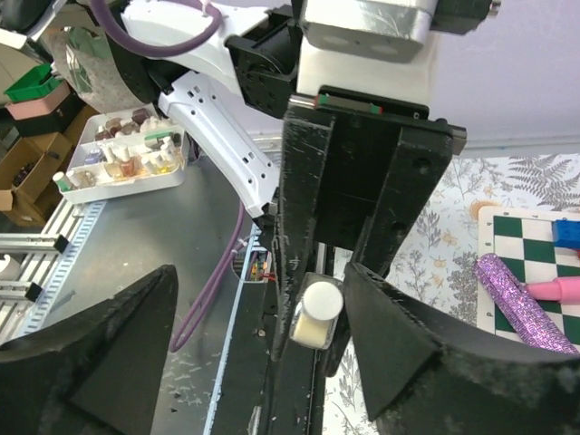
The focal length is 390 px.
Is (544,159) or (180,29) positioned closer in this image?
(180,29)

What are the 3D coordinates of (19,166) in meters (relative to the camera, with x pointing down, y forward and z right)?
(-0.284, 2.048, -1.492)

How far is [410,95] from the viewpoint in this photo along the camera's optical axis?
174mm

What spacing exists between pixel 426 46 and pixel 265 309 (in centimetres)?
45.6

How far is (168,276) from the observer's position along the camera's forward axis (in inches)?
5.18

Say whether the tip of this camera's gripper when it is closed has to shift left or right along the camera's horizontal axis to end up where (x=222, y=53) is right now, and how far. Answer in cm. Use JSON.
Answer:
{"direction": "left", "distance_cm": 4.3}

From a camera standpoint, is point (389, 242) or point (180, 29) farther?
point (180, 29)

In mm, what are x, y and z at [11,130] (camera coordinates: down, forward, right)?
(-521, 2222, -1671)

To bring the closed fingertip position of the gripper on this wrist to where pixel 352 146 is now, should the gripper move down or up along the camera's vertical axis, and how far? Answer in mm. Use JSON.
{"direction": "up", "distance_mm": 53}

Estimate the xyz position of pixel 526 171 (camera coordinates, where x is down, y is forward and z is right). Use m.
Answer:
(-0.074, 0.656, 0.381)

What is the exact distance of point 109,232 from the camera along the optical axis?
29.19 inches

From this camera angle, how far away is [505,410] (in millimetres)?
56

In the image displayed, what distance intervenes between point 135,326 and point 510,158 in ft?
2.382

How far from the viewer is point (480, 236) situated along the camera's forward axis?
0.594 m

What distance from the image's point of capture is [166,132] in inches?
33.15

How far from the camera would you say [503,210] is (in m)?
0.617

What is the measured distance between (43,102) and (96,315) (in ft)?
7.792

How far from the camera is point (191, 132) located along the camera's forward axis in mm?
486

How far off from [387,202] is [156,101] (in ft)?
1.293

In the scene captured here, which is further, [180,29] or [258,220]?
[258,220]

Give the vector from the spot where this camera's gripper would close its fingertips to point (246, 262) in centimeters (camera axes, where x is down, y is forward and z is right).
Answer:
(5.3, 49.1, -6.0)

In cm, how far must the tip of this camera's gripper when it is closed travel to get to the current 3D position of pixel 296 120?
6.5

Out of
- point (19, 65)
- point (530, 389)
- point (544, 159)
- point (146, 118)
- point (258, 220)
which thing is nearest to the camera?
point (530, 389)

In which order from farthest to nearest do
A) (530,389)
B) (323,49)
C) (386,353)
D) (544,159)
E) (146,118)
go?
(146,118) > (544,159) > (323,49) > (386,353) > (530,389)

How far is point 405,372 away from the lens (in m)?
0.088

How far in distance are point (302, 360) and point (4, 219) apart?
2.140 metres

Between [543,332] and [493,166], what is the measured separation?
310 millimetres
